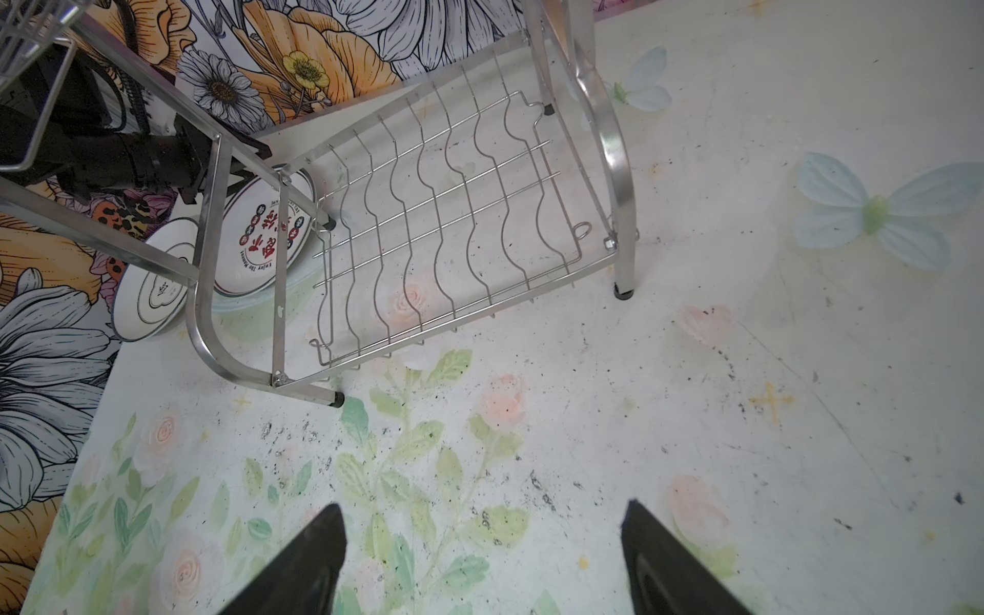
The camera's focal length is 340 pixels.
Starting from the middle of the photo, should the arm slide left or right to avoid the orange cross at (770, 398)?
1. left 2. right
1

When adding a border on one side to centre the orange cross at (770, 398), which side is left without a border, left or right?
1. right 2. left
2

